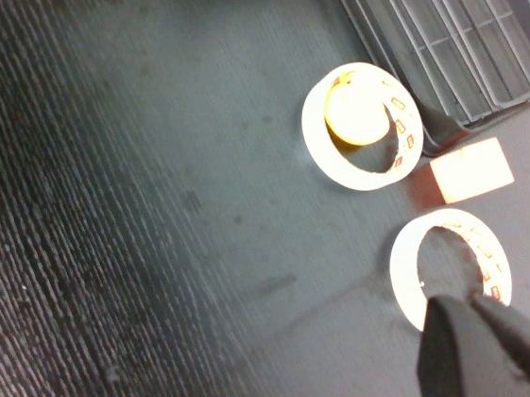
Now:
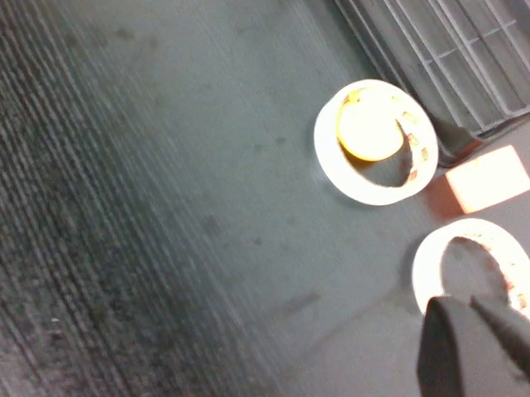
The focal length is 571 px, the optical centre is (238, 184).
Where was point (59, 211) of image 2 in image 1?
[35, 176]
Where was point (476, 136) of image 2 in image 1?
[463, 126]
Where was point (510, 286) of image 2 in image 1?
[485, 279]
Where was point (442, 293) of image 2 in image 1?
[418, 282]
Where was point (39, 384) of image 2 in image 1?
[4, 352]
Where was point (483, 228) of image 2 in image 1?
[462, 219]
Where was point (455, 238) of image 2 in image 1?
[434, 227]
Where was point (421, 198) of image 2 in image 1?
[404, 185]
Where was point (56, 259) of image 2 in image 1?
[29, 225]
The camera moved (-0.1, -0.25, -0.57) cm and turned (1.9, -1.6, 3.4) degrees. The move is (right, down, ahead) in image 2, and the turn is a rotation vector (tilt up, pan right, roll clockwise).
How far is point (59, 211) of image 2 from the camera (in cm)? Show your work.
In image 1: (35, 176)
Lens distortion: small
Corrected for the turn = (35, 176) rotated by (-1.9, 1.6, -3.4) degrees = (53, 206)
Shift in x = 53 - 59 = -6 px, too small to triangulate
Depth ≈ 33.6 cm
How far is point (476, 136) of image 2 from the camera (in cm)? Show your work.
In image 1: (463, 126)
Lens distortion: small
Corrected for the turn = (463, 126) rotated by (-1.9, 1.6, -3.4) degrees = (478, 131)
Shift in y = 131 - 136 = -5 px, too small to triangulate
Depth ≈ 42.3 cm
